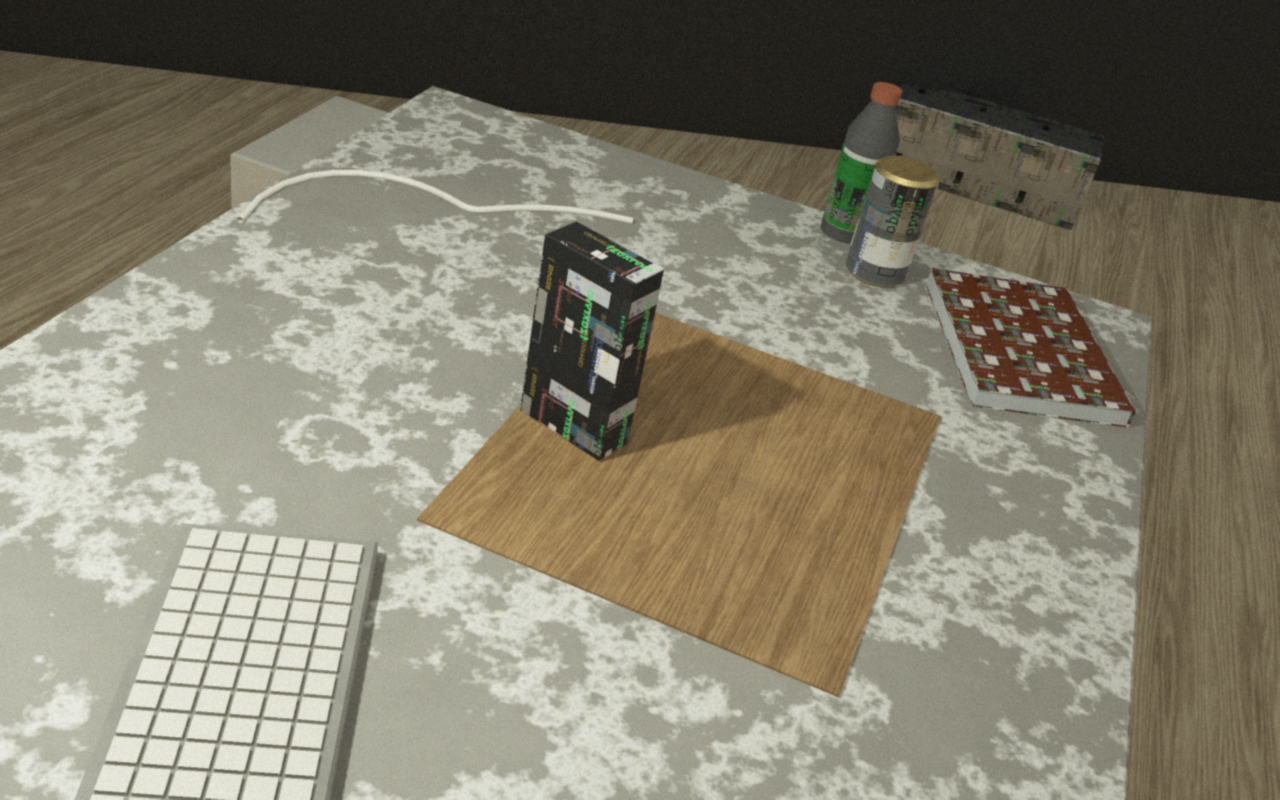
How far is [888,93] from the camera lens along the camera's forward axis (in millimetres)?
1282

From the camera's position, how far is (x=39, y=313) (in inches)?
89.03

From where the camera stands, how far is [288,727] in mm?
711

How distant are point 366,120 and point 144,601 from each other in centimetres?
181.8

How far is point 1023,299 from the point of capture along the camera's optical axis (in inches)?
50.74

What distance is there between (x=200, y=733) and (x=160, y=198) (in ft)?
7.22

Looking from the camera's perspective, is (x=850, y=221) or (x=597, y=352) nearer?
(x=597, y=352)

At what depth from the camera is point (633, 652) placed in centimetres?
82.6

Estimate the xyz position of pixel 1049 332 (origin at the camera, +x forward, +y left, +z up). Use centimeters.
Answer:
(124.1, -40.7, 6.7)

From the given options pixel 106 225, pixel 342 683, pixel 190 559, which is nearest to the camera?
pixel 342 683

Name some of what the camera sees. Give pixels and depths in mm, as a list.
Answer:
- book [1026,349]: 1205 mm
- can [891,221]: 1251 mm

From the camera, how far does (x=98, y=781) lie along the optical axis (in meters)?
0.66

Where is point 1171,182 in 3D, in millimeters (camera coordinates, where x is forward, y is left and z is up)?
(3689, -1571, 643)

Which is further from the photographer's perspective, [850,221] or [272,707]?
[850,221]

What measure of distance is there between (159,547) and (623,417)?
0.35 meters

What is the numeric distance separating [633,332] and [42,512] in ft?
1.39

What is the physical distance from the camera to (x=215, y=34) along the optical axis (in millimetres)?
3143

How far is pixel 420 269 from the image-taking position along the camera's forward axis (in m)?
1.17
